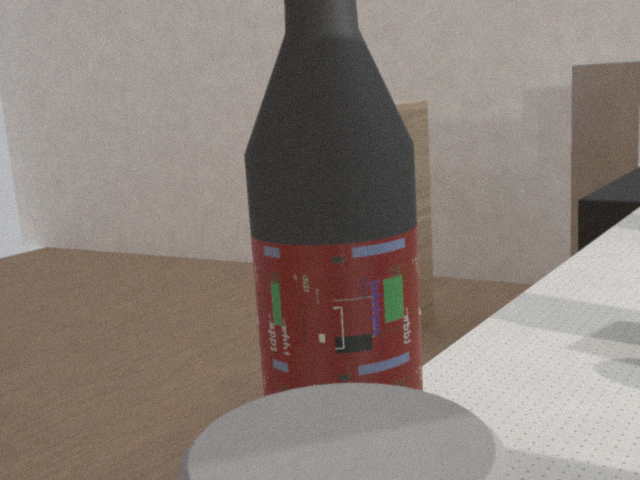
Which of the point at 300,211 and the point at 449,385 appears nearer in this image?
the point at 300,211

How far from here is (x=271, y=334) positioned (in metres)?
0.33

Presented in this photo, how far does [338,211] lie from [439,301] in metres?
2.99

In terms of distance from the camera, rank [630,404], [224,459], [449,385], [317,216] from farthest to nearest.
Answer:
[449,385] → [630,404] → [317,216] → [224,459]

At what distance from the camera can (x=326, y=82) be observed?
0.30 m

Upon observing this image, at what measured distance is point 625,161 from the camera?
8.761 ft

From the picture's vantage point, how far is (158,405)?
7.649ft

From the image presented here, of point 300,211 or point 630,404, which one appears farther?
point 630,404

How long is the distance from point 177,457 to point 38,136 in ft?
11.25

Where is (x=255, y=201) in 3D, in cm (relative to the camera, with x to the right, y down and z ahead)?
(-2.8, -1.7, 31.7)

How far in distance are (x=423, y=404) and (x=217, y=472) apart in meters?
0.05

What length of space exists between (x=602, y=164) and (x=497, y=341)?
2.32m

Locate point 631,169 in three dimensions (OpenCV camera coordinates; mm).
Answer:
(1122, -254, 2664)

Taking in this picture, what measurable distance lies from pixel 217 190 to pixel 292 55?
12.906 feet

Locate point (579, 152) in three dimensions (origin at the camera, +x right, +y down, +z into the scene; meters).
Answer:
(0.967, -0.326, 2.757)

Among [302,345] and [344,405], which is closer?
[344,405]

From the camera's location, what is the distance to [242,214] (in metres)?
4.14

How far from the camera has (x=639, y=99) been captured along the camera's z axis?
102.43 inches

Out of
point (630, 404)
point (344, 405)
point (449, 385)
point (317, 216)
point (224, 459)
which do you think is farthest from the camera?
point (449, 385)

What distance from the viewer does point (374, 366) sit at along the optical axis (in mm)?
315

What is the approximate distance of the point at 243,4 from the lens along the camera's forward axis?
3857 mm

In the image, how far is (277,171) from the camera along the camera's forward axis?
11.92 inches

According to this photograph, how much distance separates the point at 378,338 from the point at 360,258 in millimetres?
36
